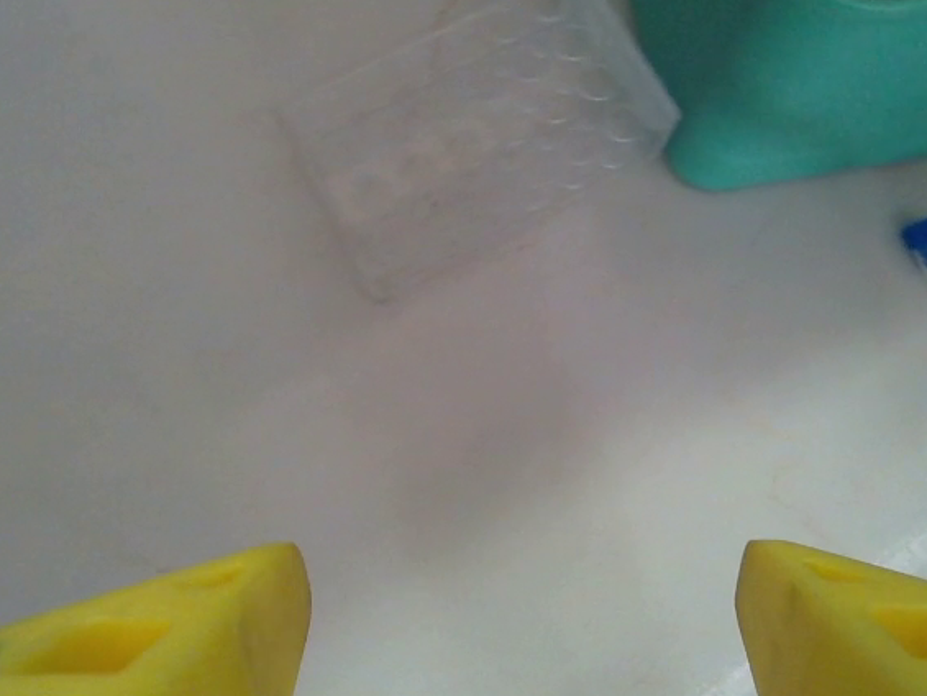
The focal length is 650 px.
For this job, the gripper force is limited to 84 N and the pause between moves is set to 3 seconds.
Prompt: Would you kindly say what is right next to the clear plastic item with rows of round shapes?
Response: A teal object is right next to the clear plastic item.

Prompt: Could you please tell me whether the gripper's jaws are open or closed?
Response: Open, with nothing between them

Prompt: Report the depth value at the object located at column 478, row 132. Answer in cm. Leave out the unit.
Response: 27.1

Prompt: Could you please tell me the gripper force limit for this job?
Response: 84 N

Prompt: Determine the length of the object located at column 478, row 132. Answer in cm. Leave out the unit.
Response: 14.8

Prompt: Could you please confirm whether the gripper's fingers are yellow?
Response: Yes, the gripper's fingers are yellow.

